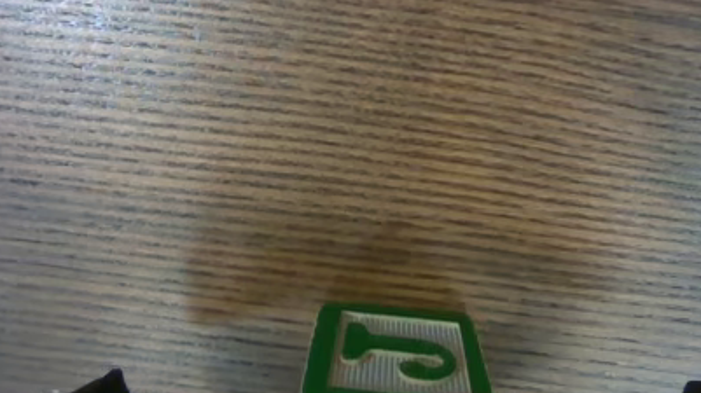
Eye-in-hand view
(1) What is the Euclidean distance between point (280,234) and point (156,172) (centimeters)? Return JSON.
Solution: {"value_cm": 2.5}
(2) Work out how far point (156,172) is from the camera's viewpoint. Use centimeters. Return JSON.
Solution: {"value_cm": 10.8}
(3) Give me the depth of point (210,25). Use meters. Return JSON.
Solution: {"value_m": 0.099}
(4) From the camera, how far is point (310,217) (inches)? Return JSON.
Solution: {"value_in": 4.2}
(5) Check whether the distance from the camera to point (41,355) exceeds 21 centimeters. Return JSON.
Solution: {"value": false}
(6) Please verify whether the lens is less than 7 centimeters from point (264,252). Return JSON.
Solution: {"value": false}
